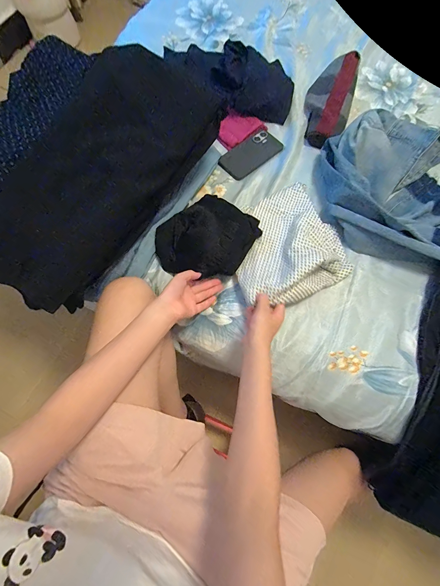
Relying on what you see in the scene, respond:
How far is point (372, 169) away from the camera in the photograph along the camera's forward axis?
23.68 inches

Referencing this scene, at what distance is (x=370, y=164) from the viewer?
601 mm

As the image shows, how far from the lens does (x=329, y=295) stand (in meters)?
0.565

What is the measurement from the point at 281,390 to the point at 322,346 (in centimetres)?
11.9

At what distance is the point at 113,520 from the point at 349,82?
101.9 centimetres

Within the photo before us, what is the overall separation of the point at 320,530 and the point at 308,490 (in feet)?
0.290

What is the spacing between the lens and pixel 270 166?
0.680 metres

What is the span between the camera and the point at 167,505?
1.304 ft

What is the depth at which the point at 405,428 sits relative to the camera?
500 mm

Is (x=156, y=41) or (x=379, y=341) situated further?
(x=156, y=41)

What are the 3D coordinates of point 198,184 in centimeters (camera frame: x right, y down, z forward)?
(-4.8, -24.2, 62.0)

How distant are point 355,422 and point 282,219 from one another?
42.4 cm

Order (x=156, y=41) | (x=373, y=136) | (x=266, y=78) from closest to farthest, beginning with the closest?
1. (x=373, y=136)
2. (x=266, y=78)
3. (x=156, y=41)

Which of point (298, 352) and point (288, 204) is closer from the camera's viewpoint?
point (298, 352)

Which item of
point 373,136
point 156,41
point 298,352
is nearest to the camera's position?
point 298,352

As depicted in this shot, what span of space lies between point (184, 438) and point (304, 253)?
0.405m

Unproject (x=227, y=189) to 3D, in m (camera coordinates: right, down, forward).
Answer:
(0.018, -0.242, 0.653)

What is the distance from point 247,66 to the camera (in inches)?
28.27

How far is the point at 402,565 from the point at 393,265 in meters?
0.799

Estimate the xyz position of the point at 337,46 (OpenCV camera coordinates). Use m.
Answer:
(0.360, -0.754, 0.853)

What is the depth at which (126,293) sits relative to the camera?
0.488 metres

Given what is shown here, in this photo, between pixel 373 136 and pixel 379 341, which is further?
pixel 373 136

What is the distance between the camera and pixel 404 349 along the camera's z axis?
0.523m
